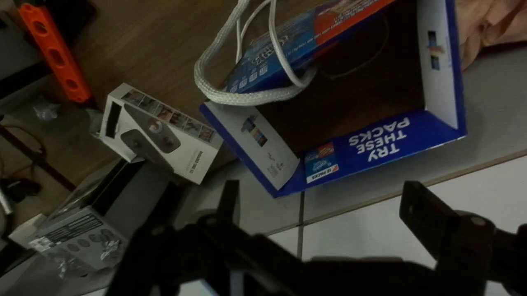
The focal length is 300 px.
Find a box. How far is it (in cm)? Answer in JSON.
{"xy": [410, 128], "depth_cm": 37.6}
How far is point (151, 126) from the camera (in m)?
0.596
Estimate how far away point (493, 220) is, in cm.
29.2
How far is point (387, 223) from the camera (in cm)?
36.0
